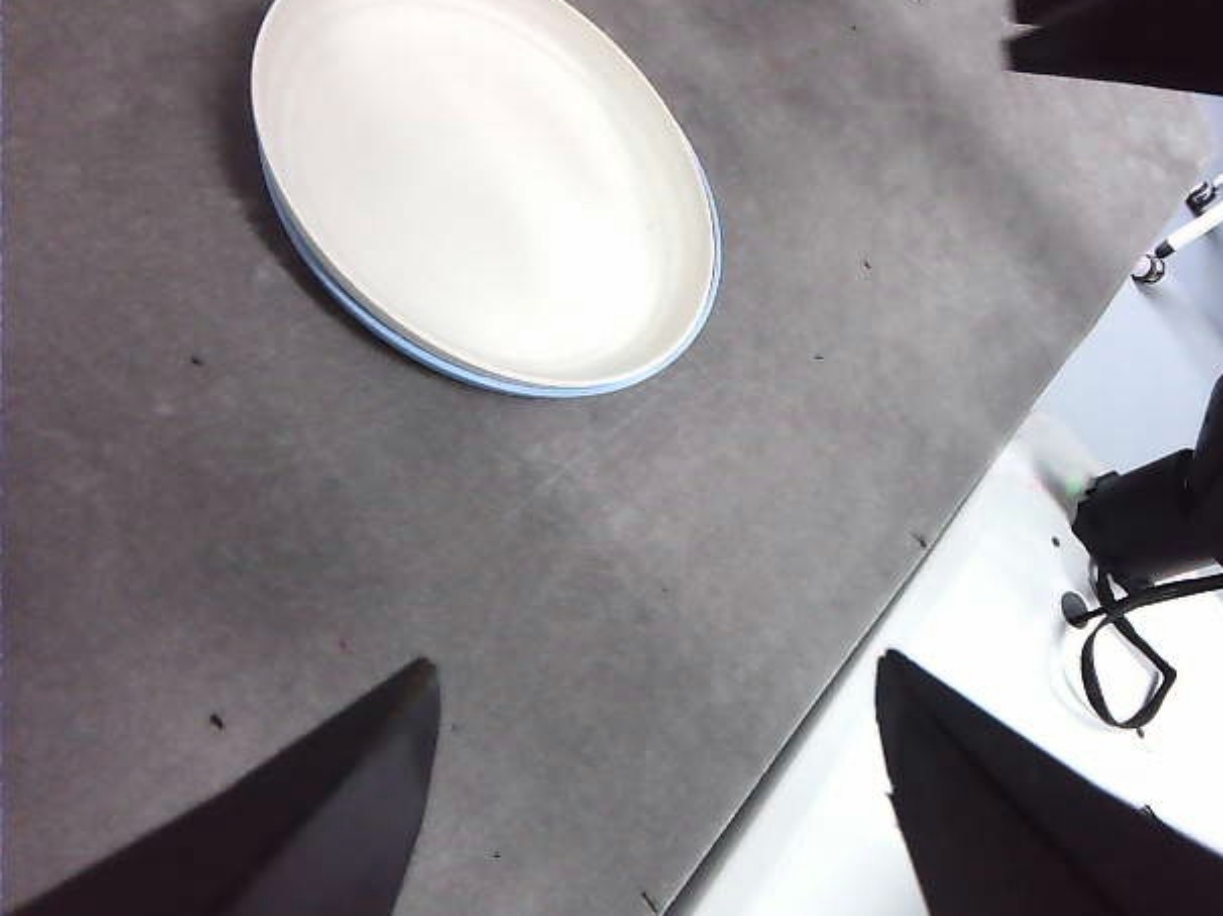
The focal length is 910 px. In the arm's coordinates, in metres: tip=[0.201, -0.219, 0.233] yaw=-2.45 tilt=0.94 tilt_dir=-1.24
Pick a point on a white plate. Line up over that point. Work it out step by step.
White plate: at (481, 172)
Going straight down, the gripper lands at: (379, 844)
Offset right in the picture ≈ 0.002 m
Offset up in the picture ≈ 0.271 m
Picture right, in the arm's axes = (cos(yaw), sin(yaw)) = (cos(-2.45), sin(-2.45)) = (-0.770, -0.638)
Picture up, in the arm's axes = (-sin(yaw), cos(yaw)) = (0.638, -0.770)
Move = offset right * picture right + offset up * picture up = 0.002 * (-0.770, -0.638) + 0.271 * (0.638, -0.770) = (0.171, -0.210) m
Target = tip + move = (0.201, -0.219) + (0.171, -0.210) = (0.372, -0.429) m
Length of the move = sqrt(0.171^2 + (-0.210)^2) = 0.271 m
Already lined up (within 0.02 m)? 0.271 >= 0.02, so no
